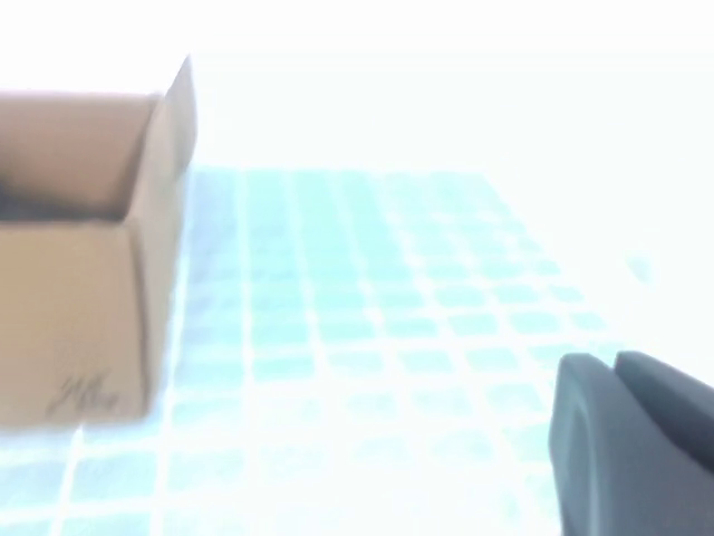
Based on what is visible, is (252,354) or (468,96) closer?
(252,354)

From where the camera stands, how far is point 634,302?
537mm

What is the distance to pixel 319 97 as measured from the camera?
669 millimetres

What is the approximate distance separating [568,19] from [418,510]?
0.510 m

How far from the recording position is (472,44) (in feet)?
2.161

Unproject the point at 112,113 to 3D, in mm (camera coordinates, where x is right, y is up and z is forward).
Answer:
(-174, 122, 490)

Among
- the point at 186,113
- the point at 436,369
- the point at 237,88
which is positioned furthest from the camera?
the point at 237,88

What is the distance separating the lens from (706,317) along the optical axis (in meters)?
0.538

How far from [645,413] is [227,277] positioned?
460mm

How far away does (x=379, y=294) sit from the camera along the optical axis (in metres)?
0.523

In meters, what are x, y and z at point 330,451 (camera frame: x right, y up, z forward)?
(-0.014, -0.096, 0.385)

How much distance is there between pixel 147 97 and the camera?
48.9cm

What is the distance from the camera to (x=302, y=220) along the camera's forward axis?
616 mm

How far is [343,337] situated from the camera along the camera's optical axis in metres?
0.474

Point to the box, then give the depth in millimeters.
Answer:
(90, 257), 336 millimeters

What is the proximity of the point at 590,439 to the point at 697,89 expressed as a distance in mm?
746

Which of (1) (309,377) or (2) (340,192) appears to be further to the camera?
(2) (340,192)
